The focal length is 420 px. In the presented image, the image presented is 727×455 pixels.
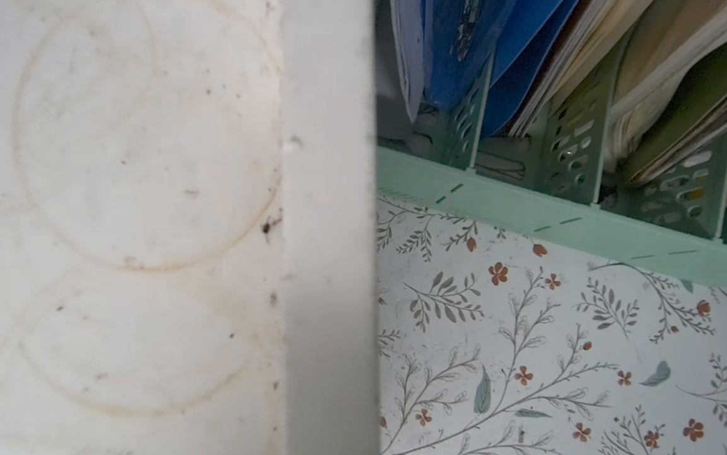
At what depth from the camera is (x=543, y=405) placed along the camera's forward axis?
0.341 metres

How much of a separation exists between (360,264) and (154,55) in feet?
0.257

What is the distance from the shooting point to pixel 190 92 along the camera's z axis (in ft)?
0.350

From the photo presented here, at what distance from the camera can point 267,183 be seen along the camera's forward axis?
0.104m

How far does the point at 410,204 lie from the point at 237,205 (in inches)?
10.18

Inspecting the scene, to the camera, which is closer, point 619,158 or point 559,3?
point 559,3

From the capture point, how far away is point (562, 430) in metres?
0.340

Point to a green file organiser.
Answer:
(599, 207)

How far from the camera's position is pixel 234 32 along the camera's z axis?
0.358 feet

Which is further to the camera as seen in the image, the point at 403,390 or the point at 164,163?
the point at 403,390

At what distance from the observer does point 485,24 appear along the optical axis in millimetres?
277

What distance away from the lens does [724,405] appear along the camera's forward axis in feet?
1.177

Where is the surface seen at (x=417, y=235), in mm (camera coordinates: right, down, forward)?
(43, 7, 350)

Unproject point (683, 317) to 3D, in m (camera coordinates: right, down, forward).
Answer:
(0.269, 0.072, 0.366)

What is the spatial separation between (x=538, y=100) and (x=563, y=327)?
0.170 metres

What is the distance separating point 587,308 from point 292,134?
1.160ft

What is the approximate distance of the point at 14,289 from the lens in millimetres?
99

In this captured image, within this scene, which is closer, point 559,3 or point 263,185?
point 263,185
